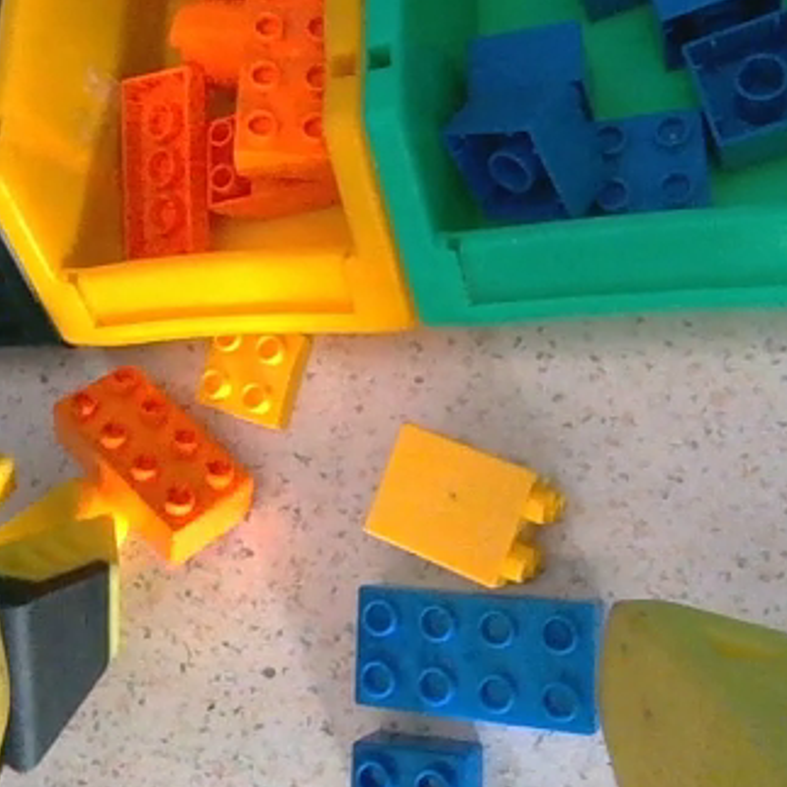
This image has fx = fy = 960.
Across and up/down, how far is the blue lego @ [486, 659] from where the TCP is pointing? -> Right: 50 mm / down: 122 mm.
For alignment with the yellow brick @ [464, 508], what lateral step should the arm take? -> Right: 44 mm.
depth from camera for the blue lego @ [486, 659] -> 248 mm.
How far does the TCP still need to travel forward to reach the level of the yellow brick @ [464, 508]? -> 130 mm.
